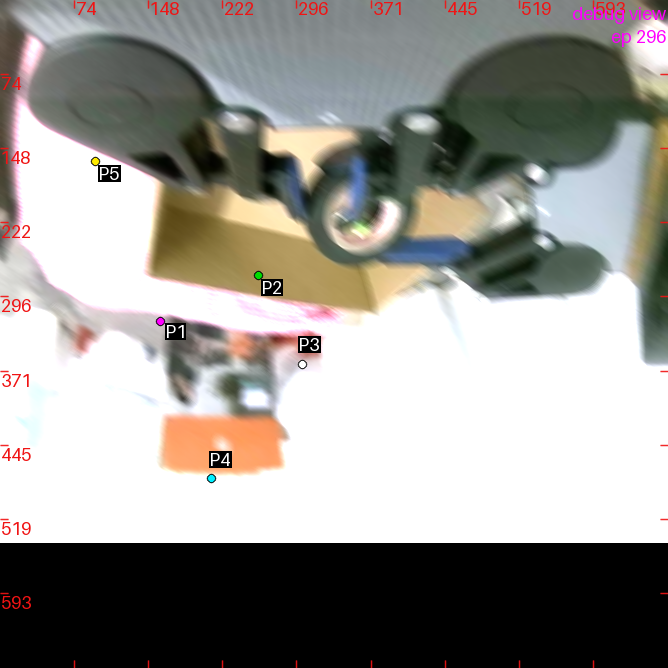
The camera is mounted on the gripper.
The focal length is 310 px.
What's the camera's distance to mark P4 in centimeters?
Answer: 143.3
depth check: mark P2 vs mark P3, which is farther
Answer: mark P3
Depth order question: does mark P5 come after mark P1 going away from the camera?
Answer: no
